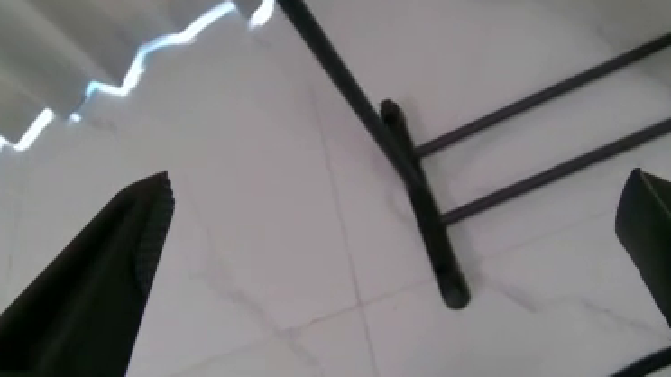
* **depth reading for the spot at [368, 298] (m):** 0.94
* **the spot at [664, 2] to the spot at [186, 248] straight line (m):** 0.96
* **the spot at [186, 248] distance to camera (m):** 1.16
* **viewer distance to the spot at [156, 103] (m):** 1.44
